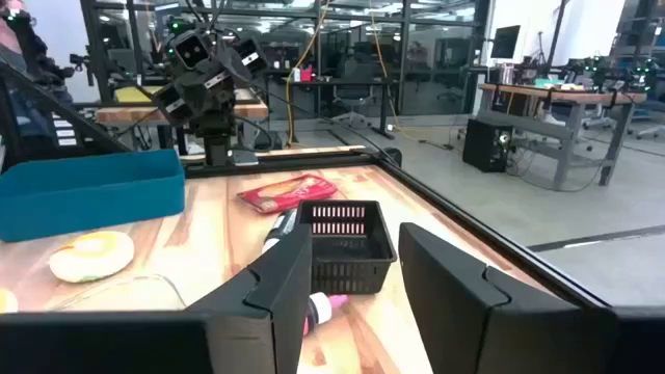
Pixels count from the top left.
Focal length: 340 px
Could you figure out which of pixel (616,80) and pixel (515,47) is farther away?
Looks like pixel (515,47).
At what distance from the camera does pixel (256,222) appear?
I'd estimate 0.53 meters.
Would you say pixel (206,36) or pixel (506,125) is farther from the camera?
Pixel (506,125) is further.
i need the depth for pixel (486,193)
It's 2.90 meters away.
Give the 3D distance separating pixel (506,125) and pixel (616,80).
roughly 0.90 meters
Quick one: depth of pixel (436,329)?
The depth is 0.08 meters.
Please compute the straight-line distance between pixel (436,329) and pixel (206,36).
Close to 0.59 meters.
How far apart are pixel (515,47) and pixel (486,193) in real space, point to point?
Around 1.84 meters, point to point.
